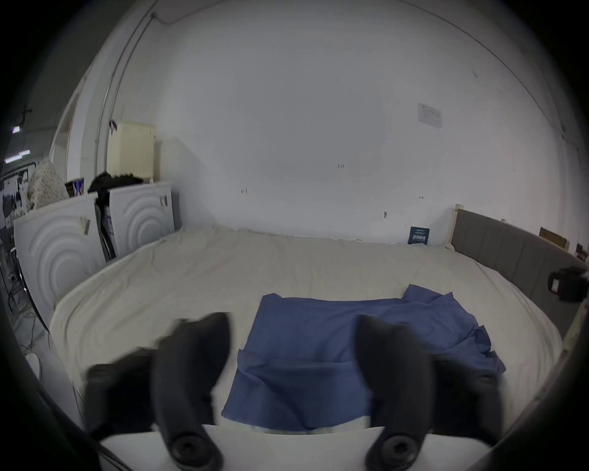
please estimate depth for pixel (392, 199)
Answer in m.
1.040
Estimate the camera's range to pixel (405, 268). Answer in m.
0.682
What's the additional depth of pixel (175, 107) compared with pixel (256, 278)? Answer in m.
0.431
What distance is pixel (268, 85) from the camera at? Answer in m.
0.899
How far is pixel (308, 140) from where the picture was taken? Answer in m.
1.004
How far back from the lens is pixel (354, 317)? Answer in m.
0.409
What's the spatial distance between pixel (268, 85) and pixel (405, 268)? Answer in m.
1.389
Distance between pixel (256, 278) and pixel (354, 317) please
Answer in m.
0.334
